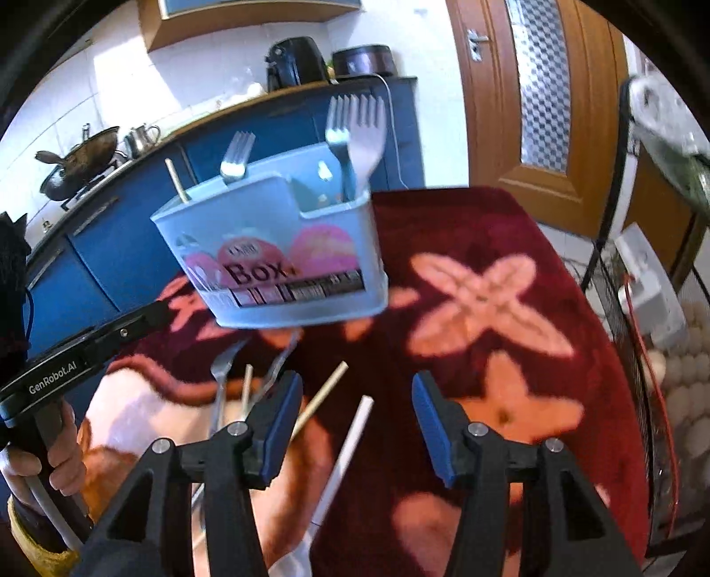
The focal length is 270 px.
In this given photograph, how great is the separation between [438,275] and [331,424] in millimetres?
173

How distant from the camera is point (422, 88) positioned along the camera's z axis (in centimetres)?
108.3

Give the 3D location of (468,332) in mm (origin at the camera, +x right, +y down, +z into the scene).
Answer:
(91, 20, 206)

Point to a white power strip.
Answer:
[643, 283]

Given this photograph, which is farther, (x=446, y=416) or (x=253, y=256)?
(x=253, y=256)

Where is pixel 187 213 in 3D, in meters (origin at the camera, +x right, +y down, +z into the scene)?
(-0.132, -0.075, 0.175)

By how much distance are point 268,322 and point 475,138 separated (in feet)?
4.680

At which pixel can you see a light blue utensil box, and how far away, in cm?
(283, 262), 20.3 cm

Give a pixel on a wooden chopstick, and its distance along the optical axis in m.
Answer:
[321, 395], 0.184 m

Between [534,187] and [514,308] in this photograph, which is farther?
[534,187]

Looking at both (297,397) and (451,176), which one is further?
(451,176)

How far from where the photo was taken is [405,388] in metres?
0.178

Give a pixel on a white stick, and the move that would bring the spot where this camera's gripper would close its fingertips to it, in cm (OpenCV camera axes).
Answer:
(351, 439), offset (-0.4, 4.7, 3.0)

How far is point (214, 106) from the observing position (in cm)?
86.4

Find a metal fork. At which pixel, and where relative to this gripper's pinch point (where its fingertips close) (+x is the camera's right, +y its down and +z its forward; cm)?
[220, 378], offset (-11.5, 2.3, 7.5)

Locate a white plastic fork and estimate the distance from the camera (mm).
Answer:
[366,147], 169 mm

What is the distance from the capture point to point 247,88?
2.475 ft

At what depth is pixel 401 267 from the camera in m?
0.281

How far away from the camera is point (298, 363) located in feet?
0.704

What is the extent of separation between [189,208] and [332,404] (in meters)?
0.183

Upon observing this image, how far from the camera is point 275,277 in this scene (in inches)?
8.46

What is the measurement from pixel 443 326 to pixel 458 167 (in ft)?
4.836

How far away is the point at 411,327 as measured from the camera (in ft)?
0.728
